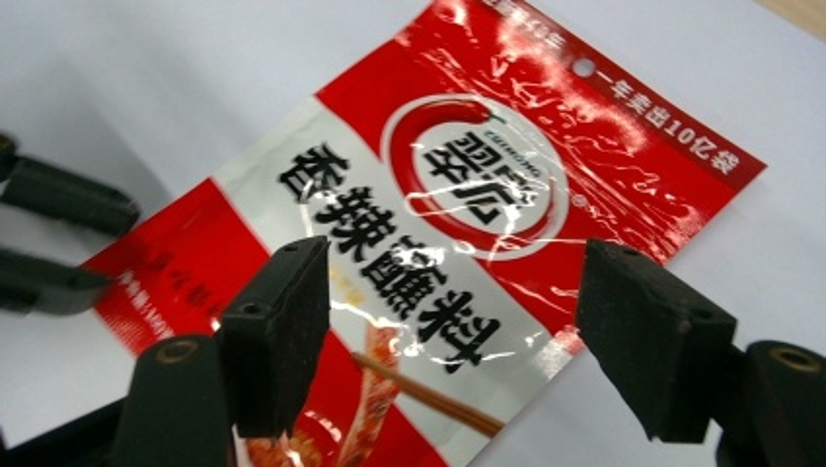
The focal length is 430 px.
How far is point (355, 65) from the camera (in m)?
0.20
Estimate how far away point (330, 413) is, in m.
0.14
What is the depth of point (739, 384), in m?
0.06
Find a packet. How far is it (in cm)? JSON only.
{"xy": [486, 148], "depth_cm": 18.1}
